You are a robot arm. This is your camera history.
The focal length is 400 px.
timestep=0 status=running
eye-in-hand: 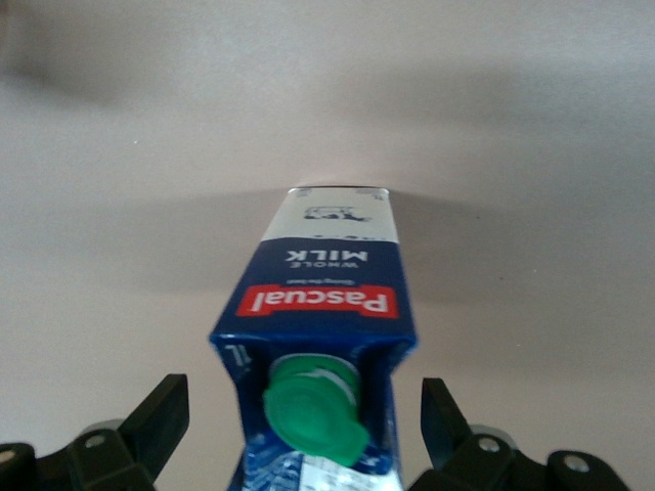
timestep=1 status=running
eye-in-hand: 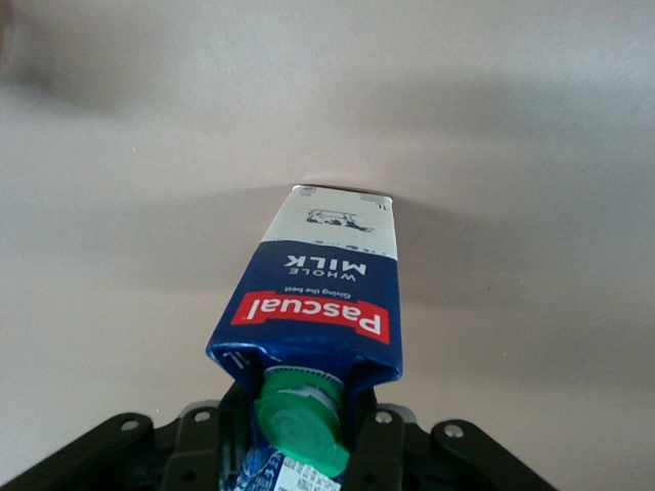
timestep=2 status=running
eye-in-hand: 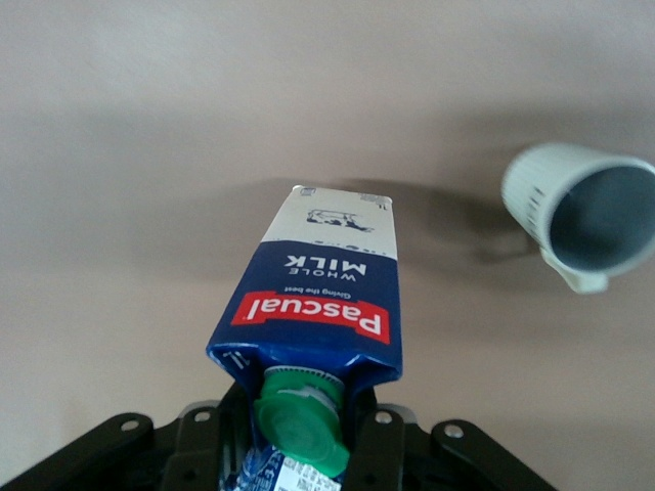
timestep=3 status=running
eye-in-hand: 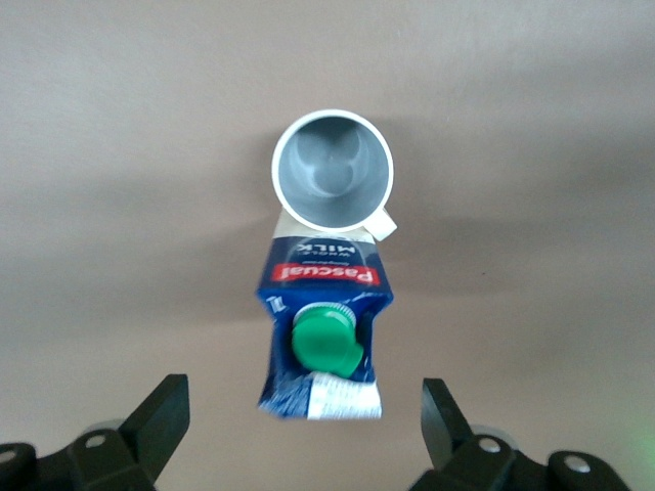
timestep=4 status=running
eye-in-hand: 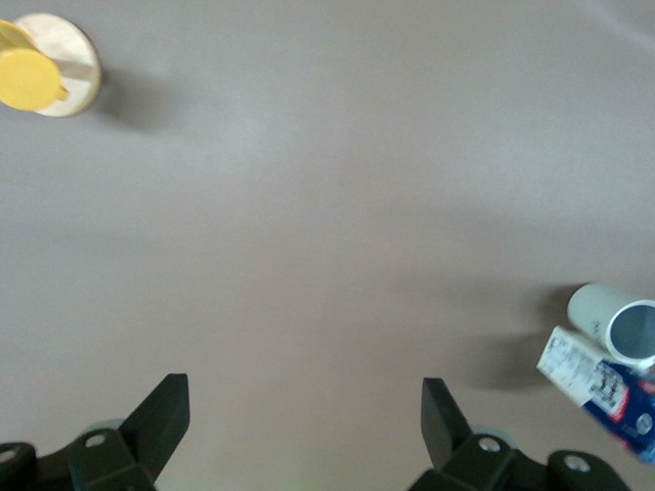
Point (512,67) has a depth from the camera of 0.529 m.
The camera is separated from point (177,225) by 0.584 m.
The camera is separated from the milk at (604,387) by 0.486 m.
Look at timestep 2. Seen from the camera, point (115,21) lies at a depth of 0.325 m.
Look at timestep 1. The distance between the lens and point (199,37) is 0.265 m.
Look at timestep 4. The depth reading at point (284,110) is 0.547 m.
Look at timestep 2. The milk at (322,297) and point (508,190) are 0.256 m apart.
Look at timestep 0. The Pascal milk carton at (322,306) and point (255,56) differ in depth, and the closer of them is the Pascal milk carton at (322,306).
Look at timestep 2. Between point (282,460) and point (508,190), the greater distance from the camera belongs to point (508,190).
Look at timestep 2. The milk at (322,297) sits 0.149 m from the camera.
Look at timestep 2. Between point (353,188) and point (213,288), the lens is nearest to point (353,188).
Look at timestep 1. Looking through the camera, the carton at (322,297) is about 0.150 m away.
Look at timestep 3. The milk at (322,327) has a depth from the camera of 0.198 m.
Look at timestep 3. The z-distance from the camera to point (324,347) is 0.198 m.
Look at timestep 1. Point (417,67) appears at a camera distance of 0.265 m.
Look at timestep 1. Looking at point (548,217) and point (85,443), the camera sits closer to point (85,443).
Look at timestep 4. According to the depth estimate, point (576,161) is 0.551 m from the camera.
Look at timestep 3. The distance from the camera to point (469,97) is 0.341 m.
